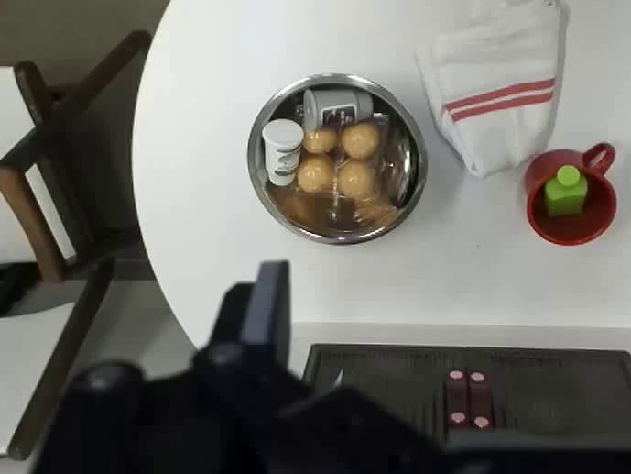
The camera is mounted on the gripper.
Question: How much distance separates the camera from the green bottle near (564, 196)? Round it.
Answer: Approximately 71 cm.

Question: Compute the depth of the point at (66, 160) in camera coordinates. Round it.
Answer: Depth: 131 cm.

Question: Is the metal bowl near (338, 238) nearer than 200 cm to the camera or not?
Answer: Yep.

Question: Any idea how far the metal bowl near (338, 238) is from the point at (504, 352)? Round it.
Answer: It's about 26 cm.

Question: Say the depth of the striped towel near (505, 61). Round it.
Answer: The depth is 72 cm.

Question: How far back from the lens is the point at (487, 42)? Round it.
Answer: Around 72 cm.

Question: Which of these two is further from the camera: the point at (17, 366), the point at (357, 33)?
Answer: I'd go with the point at (17, 366).

